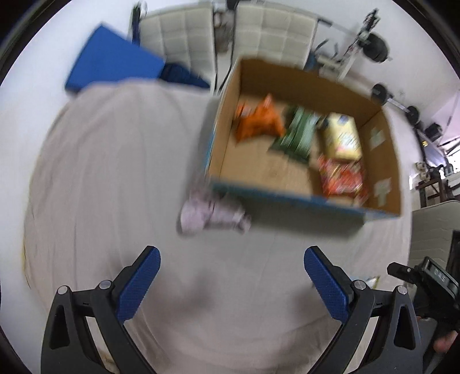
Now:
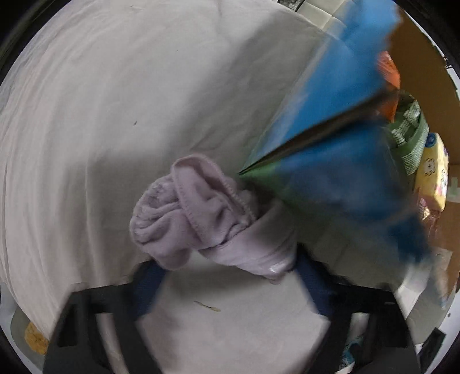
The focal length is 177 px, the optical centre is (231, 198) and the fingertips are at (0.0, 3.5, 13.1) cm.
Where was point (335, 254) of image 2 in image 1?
[277, 213]
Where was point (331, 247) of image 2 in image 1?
[272, 210]
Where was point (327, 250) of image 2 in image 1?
[270, 212]
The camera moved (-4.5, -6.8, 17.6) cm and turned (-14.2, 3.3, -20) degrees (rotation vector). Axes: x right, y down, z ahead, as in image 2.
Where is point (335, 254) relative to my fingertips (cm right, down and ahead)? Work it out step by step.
Same point in image 1: (277, 213)
Lens distortion: too large to triangulate
Depth by eye ~ 13.7 cm
Right of the camera ~ 9.6 cm
Down from the camera ~ 5.2 cm
Offset = (right, down, depth) - fingertips = (9.6, 5.2, 13.7) - (0.0, 3.5, 13.1) = (9.6, 1.7, 0.6) cm
If I closed now, would that point be between the fingertips? no
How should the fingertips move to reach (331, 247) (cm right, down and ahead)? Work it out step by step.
Same point in image 1: (272, 210)
Lens distortion: too large to triangulate
Depth by eye ~ 13.6 cm
Right of the camera ~ 9.0 cm
Down from the camera ~ 4.4 cm
Offset = (right, down, depth) - fingertips = (9.0, 4.4, 13.6) - (0.0, 3.5, 13.1) = (9.0, 0.9, 0.5) cm
If I closed now, would that point be between the fingertips? no
